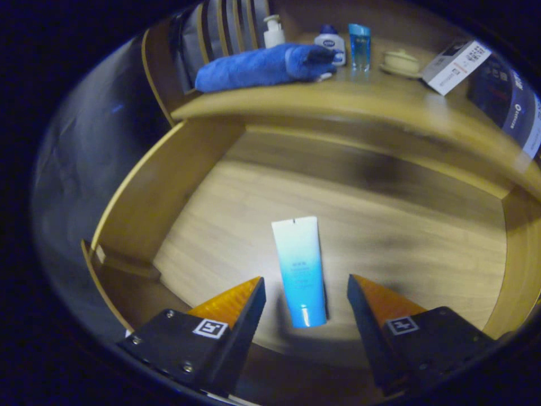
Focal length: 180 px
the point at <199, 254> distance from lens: 21.3 centimeters
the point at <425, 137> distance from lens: 8.9 centimeters
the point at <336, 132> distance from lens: 25.1 centimeters
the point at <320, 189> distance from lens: 22.6 centimeters
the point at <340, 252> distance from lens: 17.6 centimeters
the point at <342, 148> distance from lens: 26.0 centimeters
